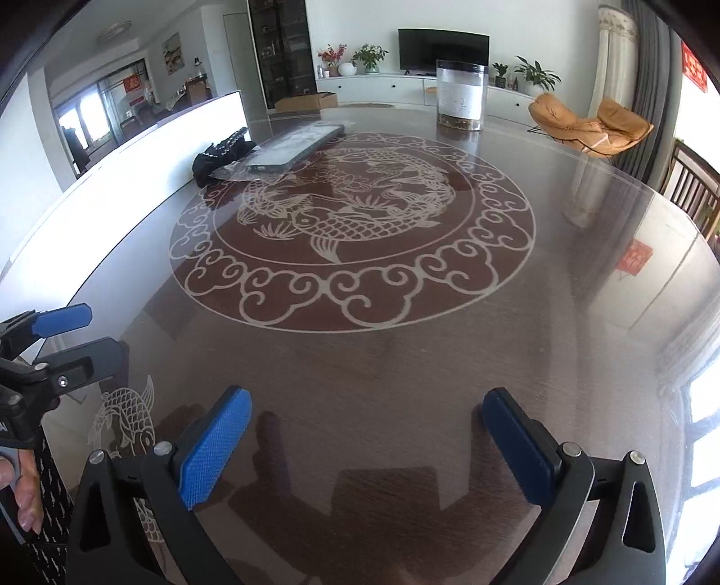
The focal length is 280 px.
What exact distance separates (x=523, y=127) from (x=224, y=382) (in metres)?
2.937

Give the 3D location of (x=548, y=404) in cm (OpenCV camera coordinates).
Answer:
(9.1, 4.8, 11.0)

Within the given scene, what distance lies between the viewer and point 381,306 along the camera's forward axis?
154mm

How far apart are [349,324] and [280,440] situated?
0.230 ft

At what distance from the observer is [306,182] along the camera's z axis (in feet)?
0.843

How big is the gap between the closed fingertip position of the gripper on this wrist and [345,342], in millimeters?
25

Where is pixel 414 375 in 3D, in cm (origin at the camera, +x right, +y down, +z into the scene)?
(2.4, 3.2, 12.8)

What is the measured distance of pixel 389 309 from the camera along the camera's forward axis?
15.3 centimetres

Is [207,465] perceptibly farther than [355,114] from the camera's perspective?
No

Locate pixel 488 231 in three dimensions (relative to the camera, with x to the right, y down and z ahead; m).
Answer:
(0.094, -0.058, 0.190)

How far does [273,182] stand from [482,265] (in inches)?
8.95

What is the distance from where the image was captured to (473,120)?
34.6 centimetres

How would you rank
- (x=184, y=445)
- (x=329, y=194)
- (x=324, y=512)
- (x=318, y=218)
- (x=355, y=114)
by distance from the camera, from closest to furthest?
(x=184, y=445) < (x=324, y=512) < (x=318, y=218) < (x=329, y=194) < (x=355, y=114)

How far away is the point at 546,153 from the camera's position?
314 millimetres

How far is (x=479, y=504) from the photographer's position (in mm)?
87

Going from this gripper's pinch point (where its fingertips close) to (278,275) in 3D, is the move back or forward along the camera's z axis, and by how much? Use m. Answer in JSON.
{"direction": "forward", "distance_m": 0.046}

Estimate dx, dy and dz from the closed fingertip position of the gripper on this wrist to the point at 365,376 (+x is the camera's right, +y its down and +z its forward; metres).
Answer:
(-0.001, -0.004, 0.000)

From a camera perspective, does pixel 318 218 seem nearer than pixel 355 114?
Yes

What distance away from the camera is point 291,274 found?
17.5 cm

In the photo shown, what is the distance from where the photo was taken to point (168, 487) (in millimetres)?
46

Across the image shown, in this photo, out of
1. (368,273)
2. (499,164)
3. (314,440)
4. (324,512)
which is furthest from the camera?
(499,164)

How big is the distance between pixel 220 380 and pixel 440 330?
0.397 ft

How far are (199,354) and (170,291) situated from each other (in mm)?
76

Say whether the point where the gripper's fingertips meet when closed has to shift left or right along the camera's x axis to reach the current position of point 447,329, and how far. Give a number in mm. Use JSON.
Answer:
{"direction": "right", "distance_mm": 42}

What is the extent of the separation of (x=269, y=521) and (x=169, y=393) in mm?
92

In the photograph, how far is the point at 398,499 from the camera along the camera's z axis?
0.093 metres

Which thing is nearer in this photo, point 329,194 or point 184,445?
point 184,445
